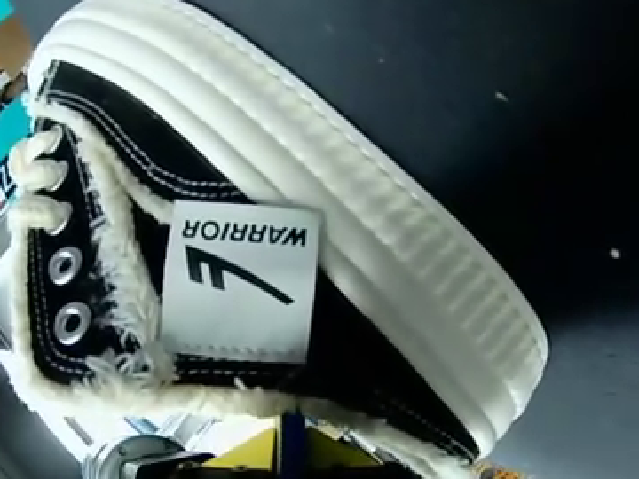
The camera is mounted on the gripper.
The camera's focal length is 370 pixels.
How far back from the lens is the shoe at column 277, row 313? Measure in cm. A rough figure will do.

8

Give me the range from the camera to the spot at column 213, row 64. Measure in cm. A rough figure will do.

9

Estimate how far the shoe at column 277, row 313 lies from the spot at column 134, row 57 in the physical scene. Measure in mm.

88

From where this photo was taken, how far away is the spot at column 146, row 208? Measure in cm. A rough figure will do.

9

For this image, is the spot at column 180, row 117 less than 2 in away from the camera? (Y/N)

N

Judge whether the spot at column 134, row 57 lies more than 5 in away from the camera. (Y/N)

N

